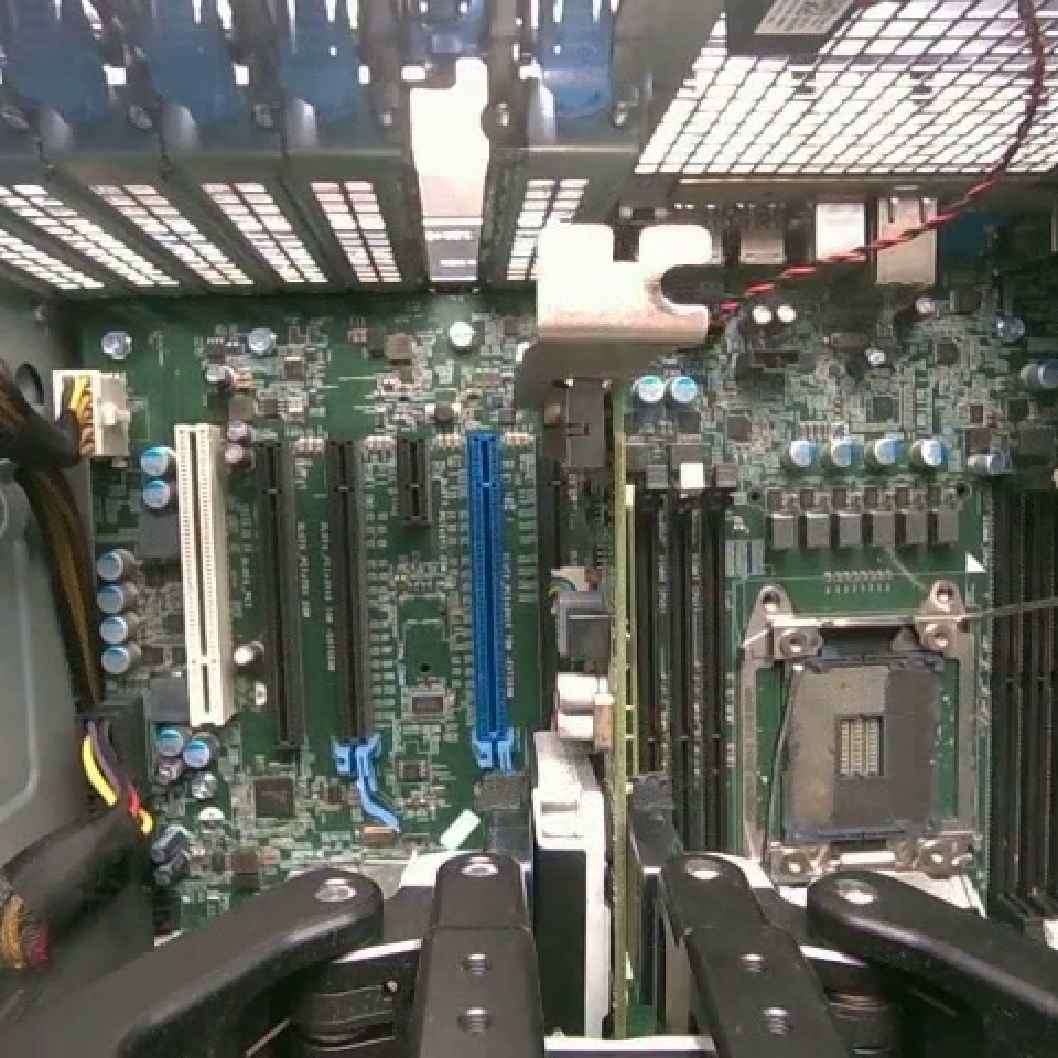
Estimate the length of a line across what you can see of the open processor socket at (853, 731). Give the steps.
Physical size ≈ 7.5 cm
Edges: (748, 735), (977, 728)
Size in pixels = √((977 - 748)² + (735 - 728)²) = 229 px
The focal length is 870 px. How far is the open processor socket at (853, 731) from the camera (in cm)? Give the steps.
Depth = focal length · physical size / size in pixels = 870 · 7.5 / 229 = 28.5 cm
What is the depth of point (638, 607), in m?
0.264
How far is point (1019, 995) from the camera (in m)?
0.081
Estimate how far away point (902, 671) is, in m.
0.271
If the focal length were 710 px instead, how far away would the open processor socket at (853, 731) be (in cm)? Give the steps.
Depth = focal length · physical size / size in pixels = 710 · 7.5 / 229 = 23.3 cm
